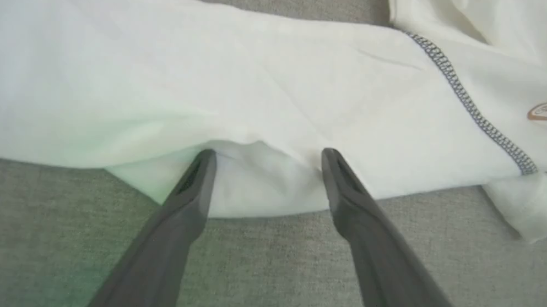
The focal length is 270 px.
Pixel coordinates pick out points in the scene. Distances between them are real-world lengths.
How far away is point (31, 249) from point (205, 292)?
5.7cm

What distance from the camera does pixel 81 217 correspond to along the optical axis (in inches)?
3.35

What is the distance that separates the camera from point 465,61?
0.147m

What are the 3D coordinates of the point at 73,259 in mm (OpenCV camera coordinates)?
(-63, 34, 82)

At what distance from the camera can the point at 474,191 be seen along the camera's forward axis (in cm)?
15.6

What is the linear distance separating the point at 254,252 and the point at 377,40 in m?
0.117

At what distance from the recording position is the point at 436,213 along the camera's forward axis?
141 millimetres

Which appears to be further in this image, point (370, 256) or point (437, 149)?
point (437, 149)

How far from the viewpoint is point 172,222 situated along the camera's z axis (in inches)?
2.83

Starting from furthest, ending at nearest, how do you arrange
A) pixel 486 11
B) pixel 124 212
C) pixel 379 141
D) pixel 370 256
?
1. pixel 486 11
2. pixel 379 141
3. pixel 124 212
4. pixel 370 256

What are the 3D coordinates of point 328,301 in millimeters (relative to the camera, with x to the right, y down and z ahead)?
(22, 60, 112)

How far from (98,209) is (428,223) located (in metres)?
0.146

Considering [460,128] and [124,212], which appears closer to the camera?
[124,212]

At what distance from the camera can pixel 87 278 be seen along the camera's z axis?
0.083 m

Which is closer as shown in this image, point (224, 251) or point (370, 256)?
point (370, 256)

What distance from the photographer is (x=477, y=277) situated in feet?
0.472

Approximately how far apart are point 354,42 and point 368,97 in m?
0.028

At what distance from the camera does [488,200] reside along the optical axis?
15.9 centimetres

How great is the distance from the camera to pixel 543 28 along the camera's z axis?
166 mm

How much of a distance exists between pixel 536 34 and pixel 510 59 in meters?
0.043

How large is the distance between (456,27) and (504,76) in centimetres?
3.9

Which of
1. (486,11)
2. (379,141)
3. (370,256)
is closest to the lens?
(370,256)

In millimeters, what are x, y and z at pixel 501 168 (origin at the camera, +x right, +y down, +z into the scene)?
(128, 9, 153)
